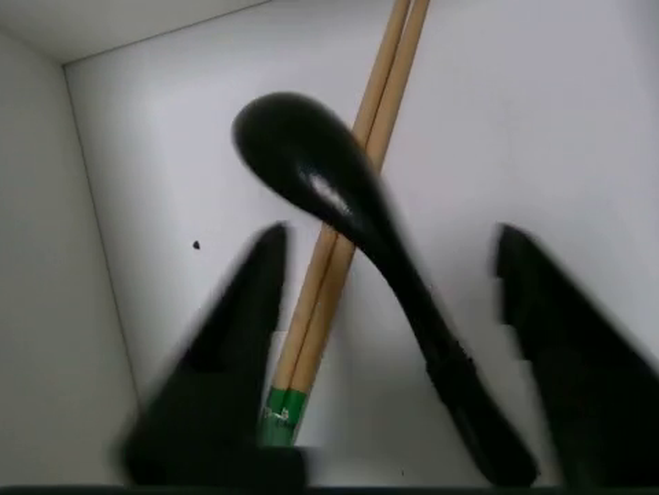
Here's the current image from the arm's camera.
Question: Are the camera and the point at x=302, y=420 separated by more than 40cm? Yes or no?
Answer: no

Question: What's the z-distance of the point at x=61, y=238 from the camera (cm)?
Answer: 16.7cm

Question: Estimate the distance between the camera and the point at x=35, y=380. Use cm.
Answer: 14.4cm

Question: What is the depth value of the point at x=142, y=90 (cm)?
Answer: 17.6cm

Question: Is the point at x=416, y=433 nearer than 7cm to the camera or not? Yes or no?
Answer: no

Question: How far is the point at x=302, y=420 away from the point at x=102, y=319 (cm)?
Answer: 8.4cm

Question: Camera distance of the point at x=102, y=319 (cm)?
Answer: 17.5cm

